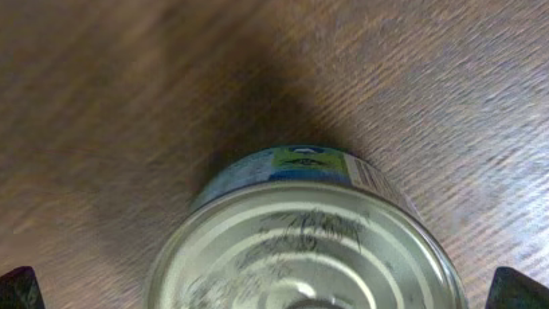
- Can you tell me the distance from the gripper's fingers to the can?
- About 0.4 inches
